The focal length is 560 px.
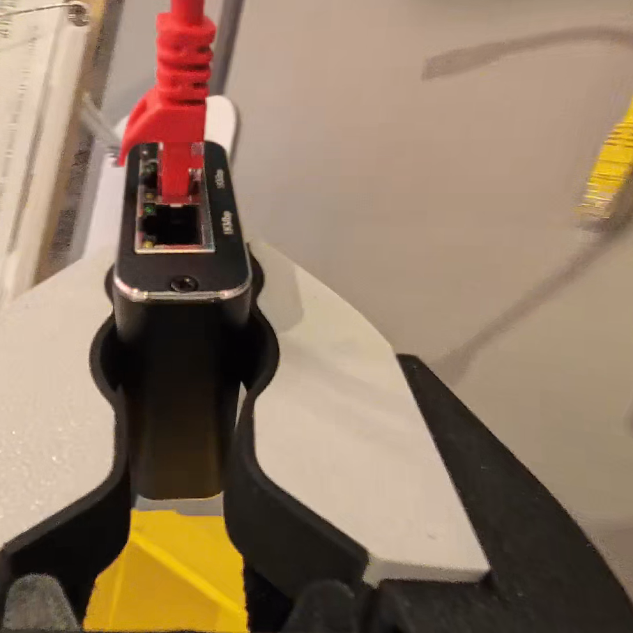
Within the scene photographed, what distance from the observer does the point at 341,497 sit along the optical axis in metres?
0.074

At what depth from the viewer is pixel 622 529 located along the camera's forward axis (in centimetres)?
24.4

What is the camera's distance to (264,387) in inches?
3.47

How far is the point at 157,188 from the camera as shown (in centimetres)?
9.7

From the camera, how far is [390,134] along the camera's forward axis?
1.050ft
